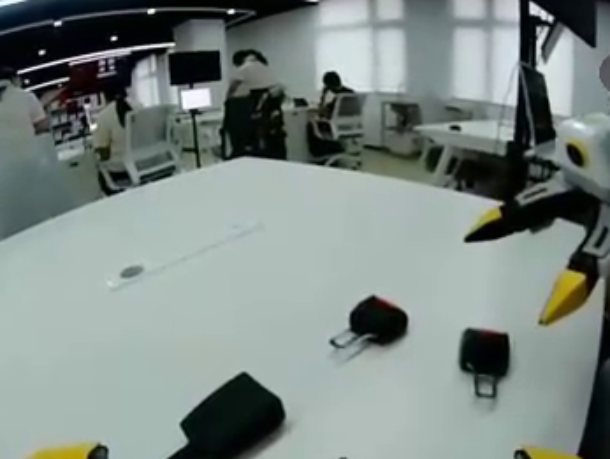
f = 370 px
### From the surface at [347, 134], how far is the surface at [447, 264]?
3.99 metres

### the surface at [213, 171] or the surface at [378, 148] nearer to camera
the surface at [213, 171]

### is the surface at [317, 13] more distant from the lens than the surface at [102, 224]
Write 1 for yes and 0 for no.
1

